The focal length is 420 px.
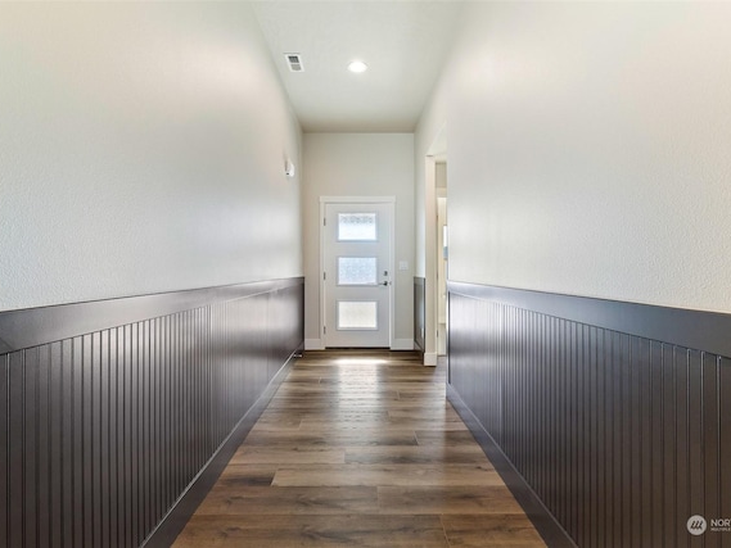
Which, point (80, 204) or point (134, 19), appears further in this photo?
point (134, 19)

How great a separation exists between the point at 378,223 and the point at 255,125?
261cm

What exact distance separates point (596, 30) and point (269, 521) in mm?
2015

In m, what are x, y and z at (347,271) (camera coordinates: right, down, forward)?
(-0.22, -0.03, 5.27)

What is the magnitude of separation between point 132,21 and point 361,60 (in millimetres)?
2383

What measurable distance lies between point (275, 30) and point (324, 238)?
8.69ft

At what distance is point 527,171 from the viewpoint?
5.54 ft

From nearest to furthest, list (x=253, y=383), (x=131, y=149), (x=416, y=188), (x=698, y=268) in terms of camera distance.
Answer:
(x=698, y=268) → (x=131, y=149) → (x=253, y=383) → (x=416, y=188)

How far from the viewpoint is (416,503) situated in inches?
69.0

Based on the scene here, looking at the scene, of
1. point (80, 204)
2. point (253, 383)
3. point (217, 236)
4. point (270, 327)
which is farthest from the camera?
point (270, 327)

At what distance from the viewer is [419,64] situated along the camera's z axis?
3418 millimetres

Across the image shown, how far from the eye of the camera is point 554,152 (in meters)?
1.45

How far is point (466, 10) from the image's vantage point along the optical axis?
102 inches

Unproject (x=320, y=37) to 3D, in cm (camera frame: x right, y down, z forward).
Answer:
(-32, -171, 303)

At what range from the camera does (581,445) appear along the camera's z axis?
1.26 metres

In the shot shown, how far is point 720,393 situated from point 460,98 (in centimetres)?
247

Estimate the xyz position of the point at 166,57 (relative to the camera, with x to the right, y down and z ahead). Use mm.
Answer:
(-704, -768, 1488)

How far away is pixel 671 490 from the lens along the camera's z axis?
892mm

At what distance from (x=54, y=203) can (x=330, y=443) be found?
1877mm

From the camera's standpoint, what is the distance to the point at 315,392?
3.41 m

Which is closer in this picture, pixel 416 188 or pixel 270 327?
pixel 270 327

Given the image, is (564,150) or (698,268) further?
(564,150)

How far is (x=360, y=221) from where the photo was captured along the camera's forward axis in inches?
207
